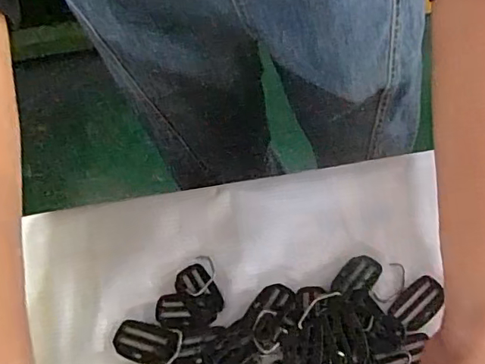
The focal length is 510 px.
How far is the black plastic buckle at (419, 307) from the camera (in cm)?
38.2
